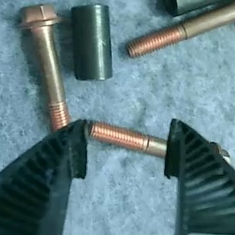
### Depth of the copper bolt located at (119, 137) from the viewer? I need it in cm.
about 18.0 centimeters

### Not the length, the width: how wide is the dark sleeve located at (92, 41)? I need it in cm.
about 1.7 centimeters

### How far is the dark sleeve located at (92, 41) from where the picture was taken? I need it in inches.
about 6.5 inches

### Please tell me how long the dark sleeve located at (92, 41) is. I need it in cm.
about 3.4 centimeters

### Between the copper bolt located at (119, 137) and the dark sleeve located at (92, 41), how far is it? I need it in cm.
about 5.1 centimeters

